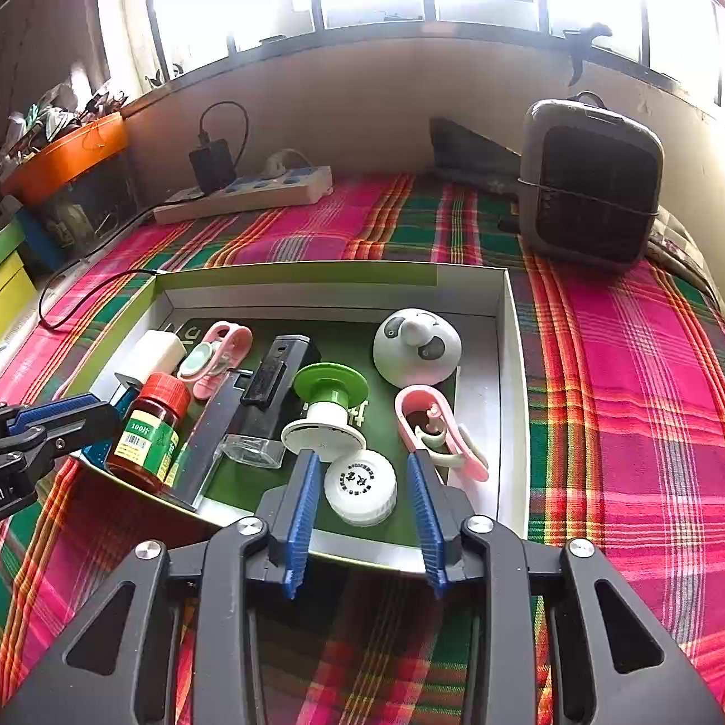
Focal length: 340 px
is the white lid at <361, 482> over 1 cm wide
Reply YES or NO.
YES

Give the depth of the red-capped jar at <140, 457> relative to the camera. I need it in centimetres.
around 12.7 cm

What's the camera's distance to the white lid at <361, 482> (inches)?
around 4.8 in

